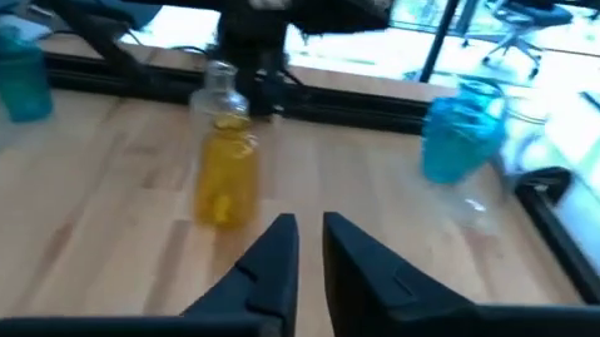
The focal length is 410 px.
1. From this photo, how wide is the yellow vase near 227,192?
I'd put it at 5.5 centimeters.
